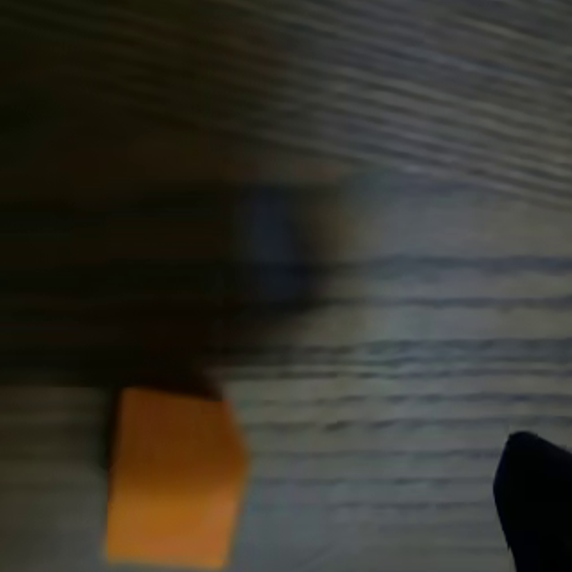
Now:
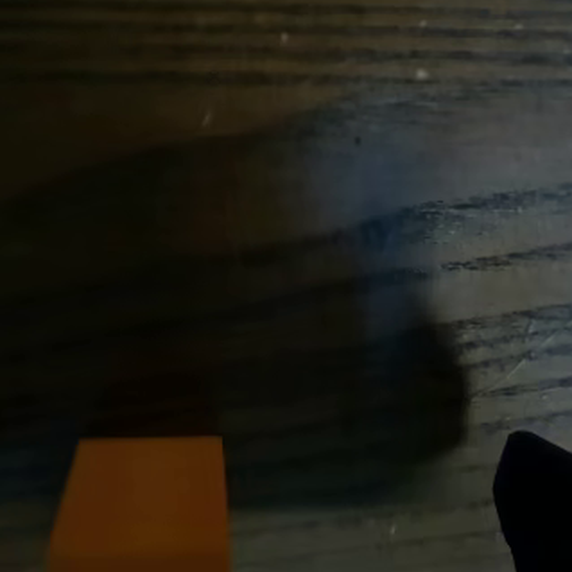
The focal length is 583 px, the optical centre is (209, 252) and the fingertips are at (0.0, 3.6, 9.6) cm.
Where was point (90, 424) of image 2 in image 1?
[134, 374]
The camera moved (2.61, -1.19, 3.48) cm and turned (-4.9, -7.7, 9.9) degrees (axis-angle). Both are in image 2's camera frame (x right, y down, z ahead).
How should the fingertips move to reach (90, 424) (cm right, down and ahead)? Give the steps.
Match in image 1: (134, 374)
Lens distortion: small
Without the rotation = (134, 374) rotated by (4.9, 7.7, -9.9) degrees = (230, 326)
Disparity in x = 230 − 90 = 140 px
Pixels from centre = 230 − 209 = 21 px
Depth = (focal length × move right − pixels from centre × move ahead) ÷ disparity = (583 × 2.61 − 21 × 3.48) ÷ 140 = (1521.63 − 73.08) ÷ 140 = 1448.55 ÷ 140 = 10.3 cm
Right of the camera = (x − centre x) × depth ÷ focal length = (90 − 209) × 10.3 ÷ 583 = -2.1 cm
Down from the camera = (y − centre y) × depth ÷ focal length = (424 − 252) × 10.3 ÷ 583 = 3.0 cm
Offset = (right, down, depth) − fingertips = (-2.1, 3.0, 10.3) − (0.0, 3.6, 9.6) = (-2.1, -0.6, 0.7) cm
Between the fingers? maybe
